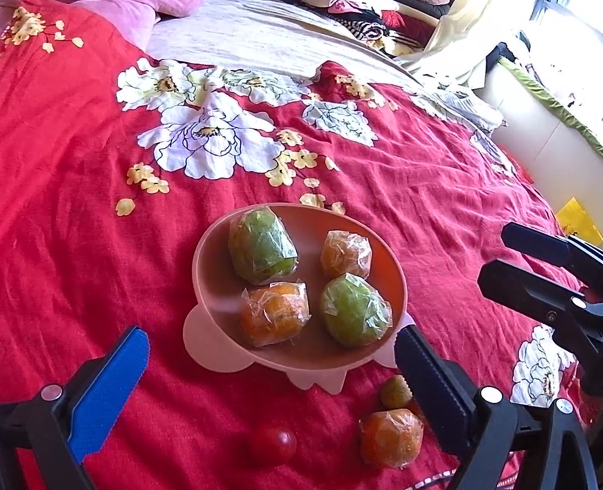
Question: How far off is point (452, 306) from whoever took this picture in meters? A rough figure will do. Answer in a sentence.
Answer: The distance between the lens and point (452, 306) is 0.24 m.

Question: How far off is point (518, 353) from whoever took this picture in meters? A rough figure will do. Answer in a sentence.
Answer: The distance between the lens and point (518, 353) is 0.23 m.

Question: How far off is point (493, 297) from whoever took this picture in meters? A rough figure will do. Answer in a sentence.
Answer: The distance between the lens and point (493, 297) is 0.12 m.

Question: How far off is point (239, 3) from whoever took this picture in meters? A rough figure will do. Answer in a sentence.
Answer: The distance between the lens and point (239, 3) is 1.03 m.

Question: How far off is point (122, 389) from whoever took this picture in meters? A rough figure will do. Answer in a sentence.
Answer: The distance between the lens and point (122, 389) is 0.08 m.

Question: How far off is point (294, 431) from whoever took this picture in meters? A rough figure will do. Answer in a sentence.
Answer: The distance between the lens and point (294, 431) is 0.16 m.

